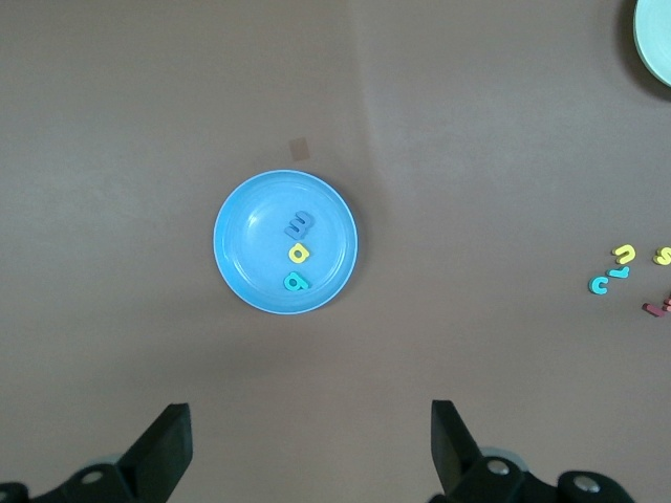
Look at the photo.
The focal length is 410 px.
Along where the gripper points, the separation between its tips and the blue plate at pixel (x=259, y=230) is 41.8 centimeters.
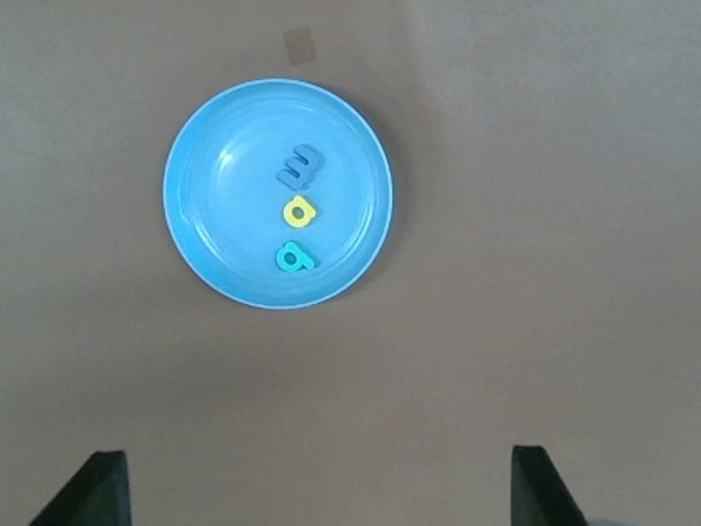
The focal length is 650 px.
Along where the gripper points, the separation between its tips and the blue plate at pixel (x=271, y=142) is 41.6 centimeters.
